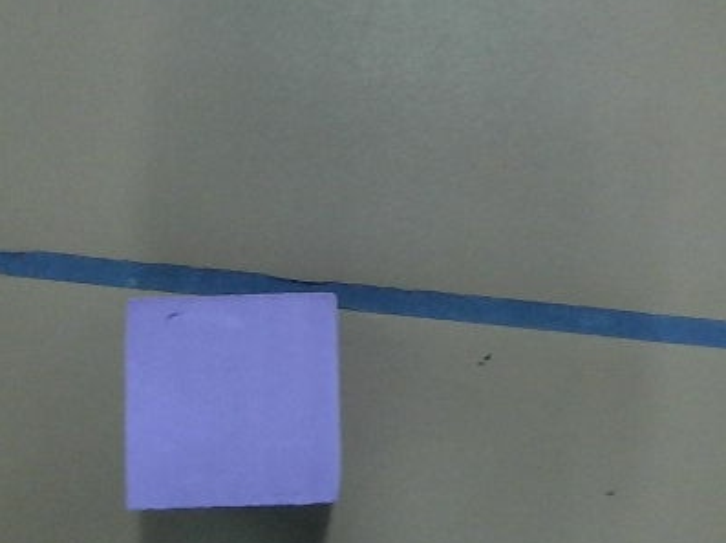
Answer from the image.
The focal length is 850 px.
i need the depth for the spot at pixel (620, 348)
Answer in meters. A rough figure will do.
0.30 m
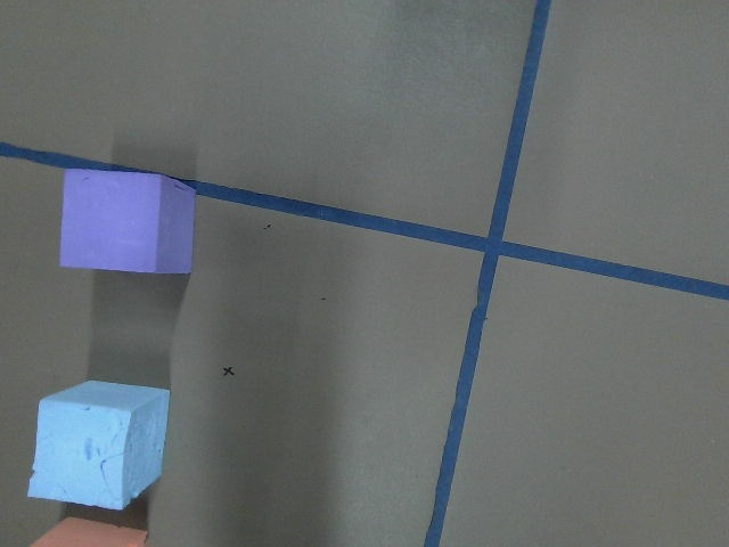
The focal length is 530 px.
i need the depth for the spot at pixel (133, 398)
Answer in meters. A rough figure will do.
0.34 m
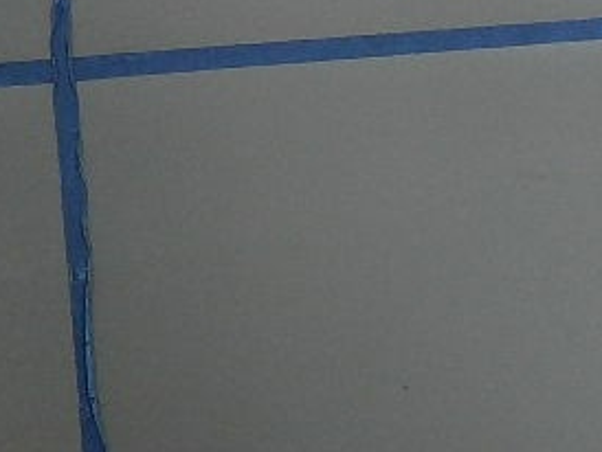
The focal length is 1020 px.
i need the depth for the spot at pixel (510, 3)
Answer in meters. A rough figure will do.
0.44 m
